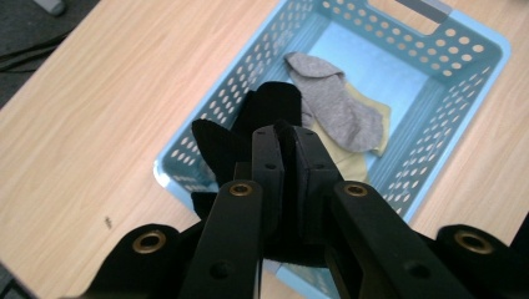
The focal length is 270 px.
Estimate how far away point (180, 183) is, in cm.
24.7
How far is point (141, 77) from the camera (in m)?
0.357
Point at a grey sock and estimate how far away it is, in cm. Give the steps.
Position in the image: (349, 121)
Edge pixels: (284, 56), (368, 149)
Apparent size = sqrt((368 - 284)**2 + (149 - 56)**2) = 125 px
Actual size ~ 14.6 cm
Distance from the camera = focal length * actual size / apparent size = 270 * 14.6 / 125 = 31.5 cm
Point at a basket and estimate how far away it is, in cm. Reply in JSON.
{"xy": [428, 74], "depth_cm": 32.9}
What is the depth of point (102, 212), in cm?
32.5
